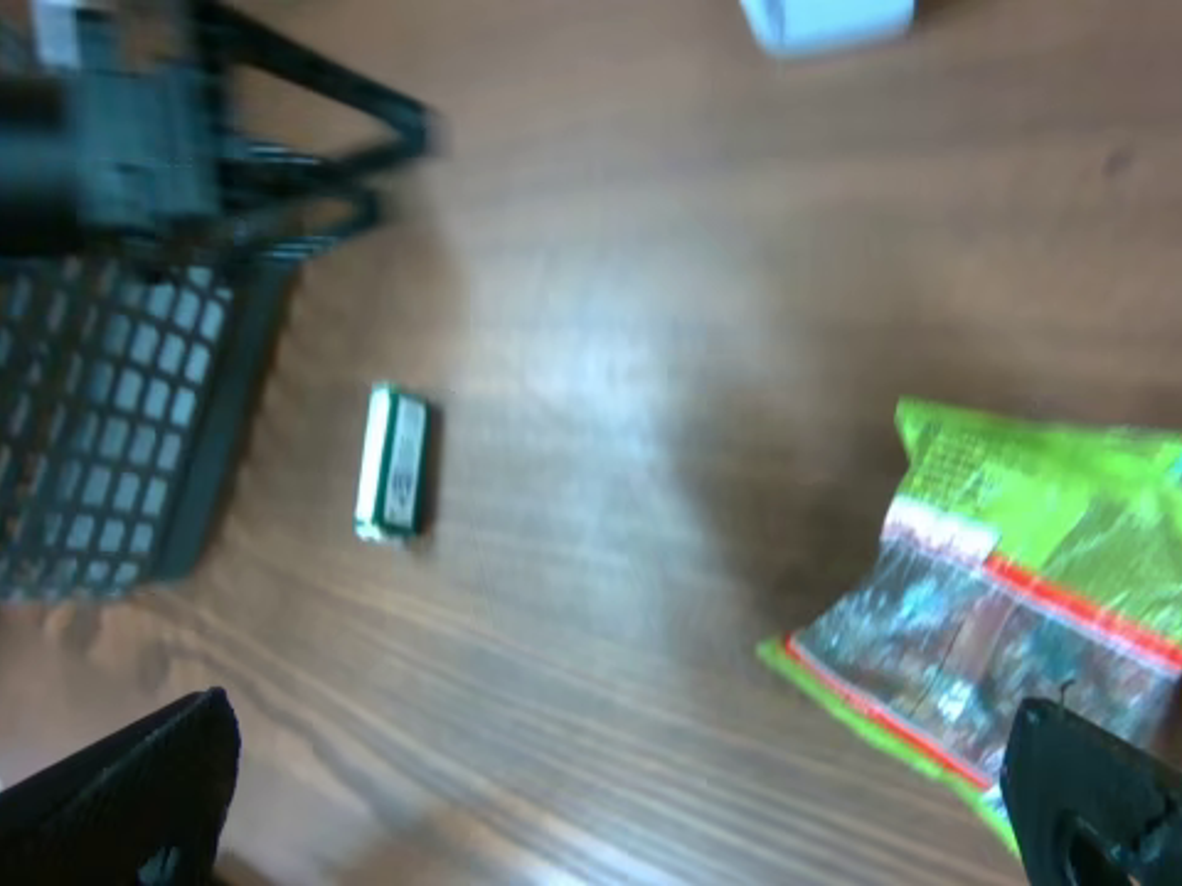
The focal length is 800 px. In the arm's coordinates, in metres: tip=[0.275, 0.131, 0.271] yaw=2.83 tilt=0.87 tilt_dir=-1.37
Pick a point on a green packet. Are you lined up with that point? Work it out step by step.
Green packet: pixel (1047, 589)
Going straight down, the gripper lands at: (955, 703)
Offset right in the picture ≈ 0.038 m
Offset up in the picture ≈ 0.042 m
Picture right, in the arm's axes = (cos(yaw), sin(yaw)) = (cos(2.83), sin(2.83)) = (-0.952, 0.307)
Picture up, in the arm's axes = (-sin(yaw), cos(yaw)) = (-0.307, -0.952)
Move = offset right * picture right + offset up * picture up = 0.038 * (-0.952, 0.307) + 0.042 * (-0.307, -0.952) = (-0.049, -0.028) m
New position = tip + move = (0.275, 0.131) + (-0.049, -0.028) = (0.226, 0.103) m
Length of the move = sqrt((-0.049)^2 + (-0.028)^2) = 0.056 m
Lined up (within 0.02 m)? 0.056 >= 0.02, so no
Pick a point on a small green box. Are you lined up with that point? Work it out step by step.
Small green box: pixel (390, 503)
Going straight down, the gripper lands at: (955, 703)
Offset right in the picture ≈ -0.322 m
Offset up in the picture ≈ 0.117 m
Picture right, in the arm's axes = (cos(yaw), sin(yaw)) = (cos(2.83), sin(2.83)) = (-0.952, 0.307)
Picture up, in the arm's axes = (-sin(yaw), cos(yaw)) = (-0.307, -0.952)
Move = offset right * picture right + offset up * picture up = -0.322 * (-0.952, 0.307) + 0.117 * (-0.307, -0.952) = (0.271, -0.210) m
New position = tip + move = (0.275, 0.131) + (0.271, -0.210) = (0.546, -0.079) m
Length of the move = sqrt(0.271^2 + (-0.210)^2) = 0.343 m
Lined up (within 0.02 m)? 0.343 >= 0.02, so no
